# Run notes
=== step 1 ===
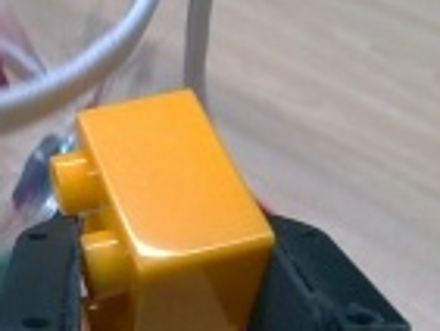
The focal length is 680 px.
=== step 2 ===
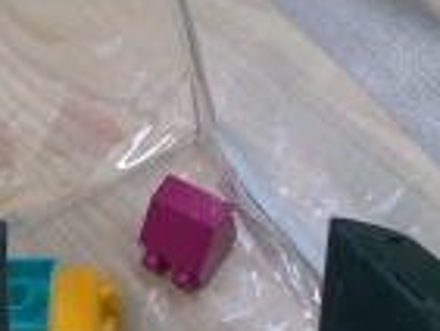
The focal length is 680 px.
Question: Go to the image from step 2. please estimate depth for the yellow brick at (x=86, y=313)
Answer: I'd estimate 25.5 centimeters.

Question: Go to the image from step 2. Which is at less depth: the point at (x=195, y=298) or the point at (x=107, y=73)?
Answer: The point at (x=195, y=298) is closer.

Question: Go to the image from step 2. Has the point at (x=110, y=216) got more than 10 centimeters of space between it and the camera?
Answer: Yes.

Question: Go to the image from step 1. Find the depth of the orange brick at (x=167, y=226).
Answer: Roughly 9.0 centimeters from the viewpoint.

